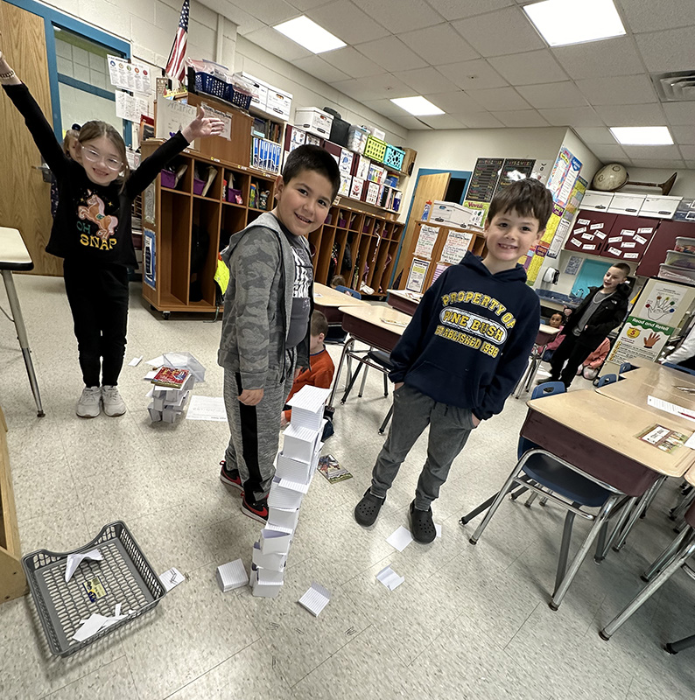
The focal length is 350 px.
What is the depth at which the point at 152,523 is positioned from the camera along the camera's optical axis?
1.31m

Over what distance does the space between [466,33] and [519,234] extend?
317cm

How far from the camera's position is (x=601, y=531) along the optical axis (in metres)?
1.65

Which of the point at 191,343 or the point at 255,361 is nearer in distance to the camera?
the point at 255,361

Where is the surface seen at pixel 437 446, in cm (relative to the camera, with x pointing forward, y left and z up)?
(139, -36, -39)

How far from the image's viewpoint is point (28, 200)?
3344 mm

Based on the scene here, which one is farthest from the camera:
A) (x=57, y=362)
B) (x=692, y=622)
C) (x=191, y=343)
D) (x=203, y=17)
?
(x=203, y=17)

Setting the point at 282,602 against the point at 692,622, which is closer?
the point at 282,602

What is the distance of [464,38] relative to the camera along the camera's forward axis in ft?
10.4

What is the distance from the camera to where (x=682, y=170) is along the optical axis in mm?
4844

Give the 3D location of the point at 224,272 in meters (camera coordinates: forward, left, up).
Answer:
(2.26, 0.81, 0.51)

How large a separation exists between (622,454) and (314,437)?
1029 mm

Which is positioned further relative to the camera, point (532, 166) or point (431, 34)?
point (532, 166)

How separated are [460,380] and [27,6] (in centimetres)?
464

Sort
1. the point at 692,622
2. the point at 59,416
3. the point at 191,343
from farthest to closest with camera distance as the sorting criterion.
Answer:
the point at 191,343 → the point at 59,416 → the point at 692,622

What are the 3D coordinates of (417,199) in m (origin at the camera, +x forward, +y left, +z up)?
(6.12, -1.25, 2.66)

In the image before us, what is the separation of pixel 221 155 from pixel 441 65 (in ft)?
8.37

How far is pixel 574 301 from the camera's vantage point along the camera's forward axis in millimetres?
5445

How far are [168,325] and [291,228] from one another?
2584 mm

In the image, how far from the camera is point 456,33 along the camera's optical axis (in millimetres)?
3113

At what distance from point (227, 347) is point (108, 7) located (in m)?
4.22

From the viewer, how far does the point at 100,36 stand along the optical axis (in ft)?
10.6

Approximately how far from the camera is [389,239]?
6160 millimetres
